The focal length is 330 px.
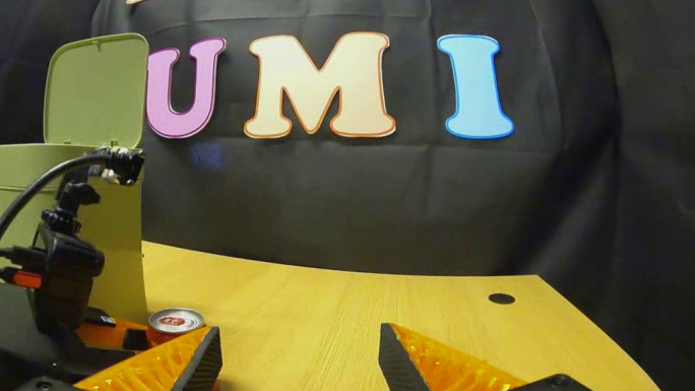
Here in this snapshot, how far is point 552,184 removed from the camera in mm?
657

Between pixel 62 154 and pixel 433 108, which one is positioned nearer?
pixel 62 154

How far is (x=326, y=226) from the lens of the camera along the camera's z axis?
2.419 feet

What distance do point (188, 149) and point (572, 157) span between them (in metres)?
0.984

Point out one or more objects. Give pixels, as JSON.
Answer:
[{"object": "open green plastic bin", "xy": [3, 181]}]

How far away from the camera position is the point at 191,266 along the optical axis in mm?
647

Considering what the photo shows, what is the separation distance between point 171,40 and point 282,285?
0.855 metres

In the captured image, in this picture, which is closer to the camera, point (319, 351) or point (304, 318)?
point (319, 351)

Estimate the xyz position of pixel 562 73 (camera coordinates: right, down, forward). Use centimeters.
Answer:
(56.4, -33.7, 63.1)

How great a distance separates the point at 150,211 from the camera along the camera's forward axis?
806mm

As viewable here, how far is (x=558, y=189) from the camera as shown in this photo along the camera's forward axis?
25.81 inches

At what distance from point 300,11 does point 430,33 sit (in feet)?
1.113

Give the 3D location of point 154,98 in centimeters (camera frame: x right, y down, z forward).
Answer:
(-55.1, -32.3, 77.9)

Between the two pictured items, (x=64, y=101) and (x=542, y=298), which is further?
(x=542, y=298)

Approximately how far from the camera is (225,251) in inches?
30.80

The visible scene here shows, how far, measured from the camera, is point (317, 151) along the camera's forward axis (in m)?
0.726

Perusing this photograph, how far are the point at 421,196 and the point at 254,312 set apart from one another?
437 millimetres

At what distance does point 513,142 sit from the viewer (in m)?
0.663
